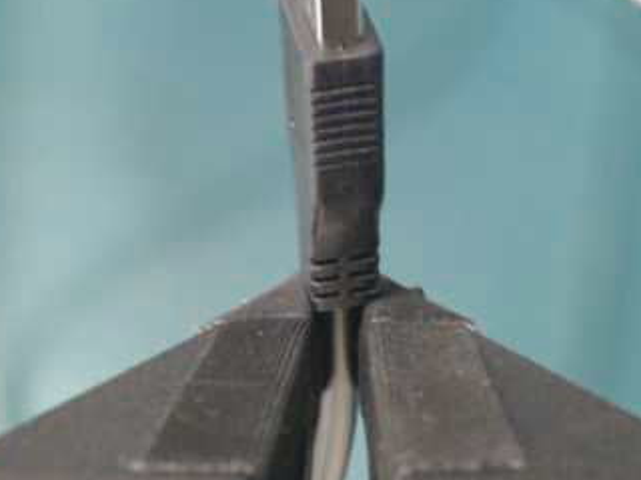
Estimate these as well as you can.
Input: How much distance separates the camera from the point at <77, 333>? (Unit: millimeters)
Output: 370 millimeters
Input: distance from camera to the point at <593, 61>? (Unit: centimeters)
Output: 34.9 centimeters
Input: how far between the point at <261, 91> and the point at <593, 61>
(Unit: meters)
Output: 0.089 meters
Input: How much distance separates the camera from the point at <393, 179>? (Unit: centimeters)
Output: 35.9 centimeters
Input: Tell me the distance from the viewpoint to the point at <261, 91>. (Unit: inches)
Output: 13.7 inches
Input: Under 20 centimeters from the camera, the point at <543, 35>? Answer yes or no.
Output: no
